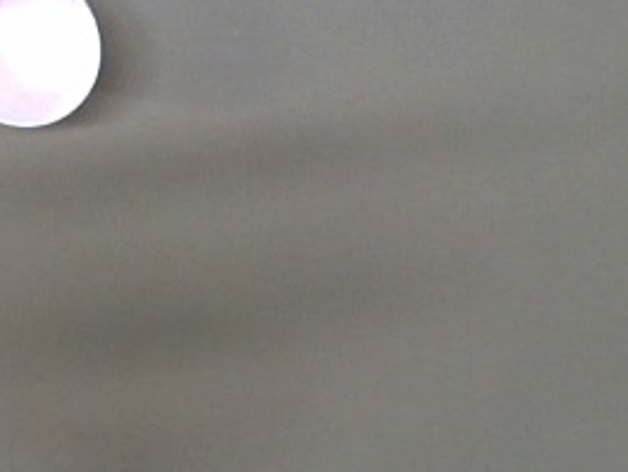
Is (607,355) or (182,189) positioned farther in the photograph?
(607,355)

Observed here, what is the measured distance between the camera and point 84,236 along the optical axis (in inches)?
21.76

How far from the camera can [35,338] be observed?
56.9 centimetres

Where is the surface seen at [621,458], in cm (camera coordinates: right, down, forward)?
(19.6, 14.5, 64.4)

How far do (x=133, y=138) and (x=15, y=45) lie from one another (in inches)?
3.29

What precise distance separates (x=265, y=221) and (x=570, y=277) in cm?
18.8

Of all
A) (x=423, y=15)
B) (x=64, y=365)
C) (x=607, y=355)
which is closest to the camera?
(x=423, y=15)

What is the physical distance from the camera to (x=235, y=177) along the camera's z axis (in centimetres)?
55.3

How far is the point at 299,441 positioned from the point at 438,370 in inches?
3.89

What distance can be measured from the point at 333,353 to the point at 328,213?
0.297 ft

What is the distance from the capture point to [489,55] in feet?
1.802

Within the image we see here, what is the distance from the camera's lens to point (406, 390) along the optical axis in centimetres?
61.0

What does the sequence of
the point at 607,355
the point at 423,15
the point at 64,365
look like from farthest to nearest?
the point at 607,355 → the point at 64,365 → the point at 423,15

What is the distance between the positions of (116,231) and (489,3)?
245 millimetres

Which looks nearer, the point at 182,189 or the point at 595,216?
the point at 182,189

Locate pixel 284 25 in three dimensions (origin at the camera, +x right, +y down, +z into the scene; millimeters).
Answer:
(-18, -115, 530)

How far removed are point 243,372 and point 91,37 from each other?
0.743ft

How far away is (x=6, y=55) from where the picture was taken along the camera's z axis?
0.502 meters

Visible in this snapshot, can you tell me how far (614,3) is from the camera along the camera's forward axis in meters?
0.549

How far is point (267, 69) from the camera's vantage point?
0.536 m

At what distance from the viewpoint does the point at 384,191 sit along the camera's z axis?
0.567 meters

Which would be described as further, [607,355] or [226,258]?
[607,355]

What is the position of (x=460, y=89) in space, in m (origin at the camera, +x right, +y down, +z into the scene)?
(0.080, -0.082, 0.553)
